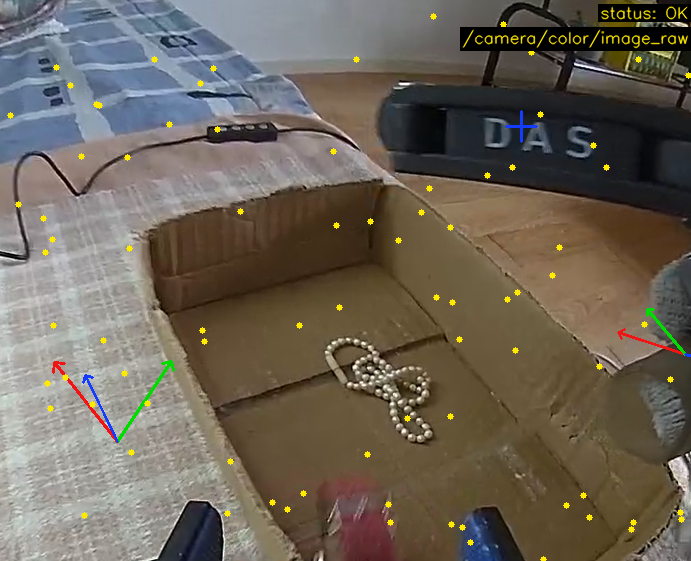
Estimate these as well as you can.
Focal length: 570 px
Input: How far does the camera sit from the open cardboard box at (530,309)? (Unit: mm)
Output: 290 millimeters
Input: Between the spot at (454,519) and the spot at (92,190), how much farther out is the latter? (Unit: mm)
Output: 193 millimeters
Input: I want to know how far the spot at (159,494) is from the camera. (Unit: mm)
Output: 237 millimeters
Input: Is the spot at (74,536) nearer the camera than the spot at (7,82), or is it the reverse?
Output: the spot at (74,536)
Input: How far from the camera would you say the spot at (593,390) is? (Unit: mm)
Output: 260 millimeters
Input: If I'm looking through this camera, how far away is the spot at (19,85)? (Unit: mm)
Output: 693 millimeters
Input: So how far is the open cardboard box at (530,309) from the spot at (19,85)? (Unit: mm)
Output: 758 millimeters
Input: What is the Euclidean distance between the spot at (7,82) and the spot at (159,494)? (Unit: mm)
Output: 745 millimeters
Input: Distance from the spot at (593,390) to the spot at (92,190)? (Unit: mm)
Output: 398 millimeters
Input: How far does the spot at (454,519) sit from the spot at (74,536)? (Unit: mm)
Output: 176 millimeters
